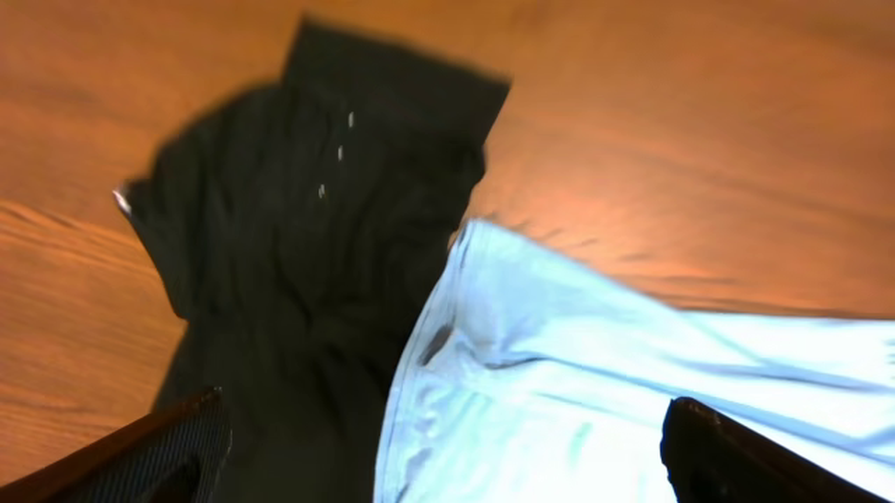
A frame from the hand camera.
70 centimeters forward along the gripper axis — would that still leave it short of the black garment at <299, 201>? (yes/no) Answer: No
Side of the black garment at <299, 201> with respect to the end effector: left or right? Answer: left
Please say whether the blue cloth at <551, 358> lies to the right of the robot's hand. (yes/no) Answer: Yes
how far forward must the claw go to be level with the blue cloth at <551, 358>
[centimetres] Leave out the unit. Answer: 26
